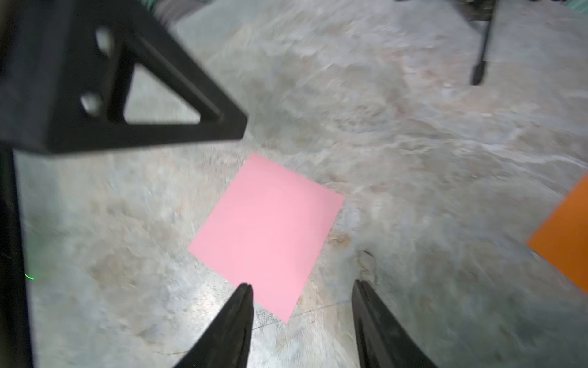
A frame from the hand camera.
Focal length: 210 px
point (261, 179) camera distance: 23.6 cm
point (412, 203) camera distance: 20.0 cm
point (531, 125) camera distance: 21.9 cm
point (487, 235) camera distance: 18.2 cm
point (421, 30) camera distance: 29.3 cm
